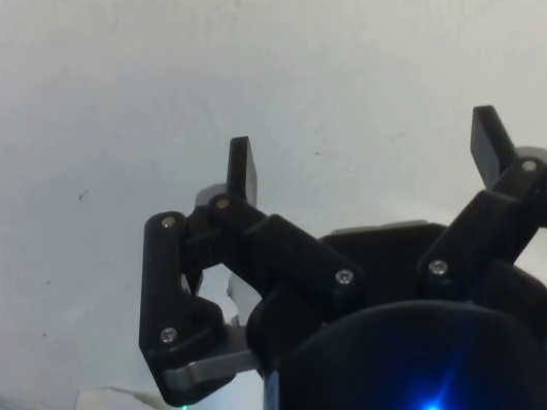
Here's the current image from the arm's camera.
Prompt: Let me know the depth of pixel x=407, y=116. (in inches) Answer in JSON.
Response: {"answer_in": 21.7}

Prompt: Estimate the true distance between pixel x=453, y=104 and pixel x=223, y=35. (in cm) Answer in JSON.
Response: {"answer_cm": 20.5}

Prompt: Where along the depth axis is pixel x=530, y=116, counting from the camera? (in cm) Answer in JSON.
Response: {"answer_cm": 55.1}

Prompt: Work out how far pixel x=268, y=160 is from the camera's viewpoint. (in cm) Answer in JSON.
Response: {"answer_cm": 57.8}

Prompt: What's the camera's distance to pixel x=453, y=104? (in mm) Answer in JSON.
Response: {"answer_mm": 544}

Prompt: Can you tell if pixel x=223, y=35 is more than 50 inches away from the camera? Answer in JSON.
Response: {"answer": false}

